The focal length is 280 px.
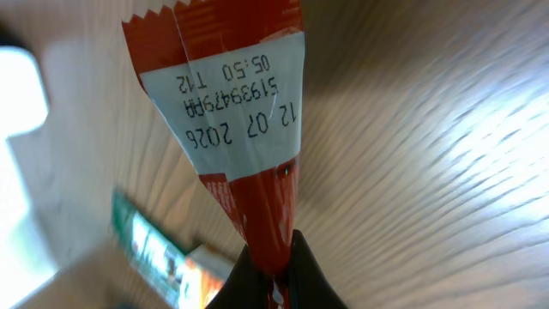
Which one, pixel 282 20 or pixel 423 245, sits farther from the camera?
pixel 423 245

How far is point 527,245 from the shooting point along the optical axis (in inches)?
4.75

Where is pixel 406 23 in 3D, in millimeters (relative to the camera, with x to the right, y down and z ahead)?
(51, -49, 105)

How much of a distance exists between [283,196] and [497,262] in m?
0.13

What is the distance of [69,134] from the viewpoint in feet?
1.00

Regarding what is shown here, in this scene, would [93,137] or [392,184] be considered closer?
[392,184]

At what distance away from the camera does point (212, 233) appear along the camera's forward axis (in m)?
0.25

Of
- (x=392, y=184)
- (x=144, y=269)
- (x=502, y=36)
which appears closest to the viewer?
(x=502, y=36)

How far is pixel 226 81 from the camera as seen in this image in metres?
0.07

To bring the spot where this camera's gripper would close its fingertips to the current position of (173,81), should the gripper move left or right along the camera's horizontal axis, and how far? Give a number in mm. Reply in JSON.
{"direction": "left", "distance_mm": 23}

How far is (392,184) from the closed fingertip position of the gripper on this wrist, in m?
0.08

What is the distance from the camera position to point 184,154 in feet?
0.70

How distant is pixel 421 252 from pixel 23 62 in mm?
359

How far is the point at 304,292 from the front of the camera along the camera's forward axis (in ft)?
0.20

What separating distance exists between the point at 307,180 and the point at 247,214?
0.319 ft

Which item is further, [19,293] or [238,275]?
[19,293]

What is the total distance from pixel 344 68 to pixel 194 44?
80 mm

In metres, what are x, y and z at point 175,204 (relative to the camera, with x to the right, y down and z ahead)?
(-0.090, 0.048, 0.260)

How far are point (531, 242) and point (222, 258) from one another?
0.719ft

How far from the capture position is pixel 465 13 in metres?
0.10

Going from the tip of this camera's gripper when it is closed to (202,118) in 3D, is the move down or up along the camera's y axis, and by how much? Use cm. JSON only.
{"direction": "up", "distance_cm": 4.3}

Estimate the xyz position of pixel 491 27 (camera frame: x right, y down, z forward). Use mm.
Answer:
(74, -43, 93)

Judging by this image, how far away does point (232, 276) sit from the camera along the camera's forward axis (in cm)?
6.7

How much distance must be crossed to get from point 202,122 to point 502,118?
4.33 inches

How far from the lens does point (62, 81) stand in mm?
257

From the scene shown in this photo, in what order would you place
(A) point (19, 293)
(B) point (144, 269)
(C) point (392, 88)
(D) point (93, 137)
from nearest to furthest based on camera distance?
(C) point (392, 88), (D) point (93, 137), (B) point (144, 269), (A) point (19, 293)

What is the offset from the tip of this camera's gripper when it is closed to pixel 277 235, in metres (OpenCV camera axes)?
(0.002, -0.013, -0.021)
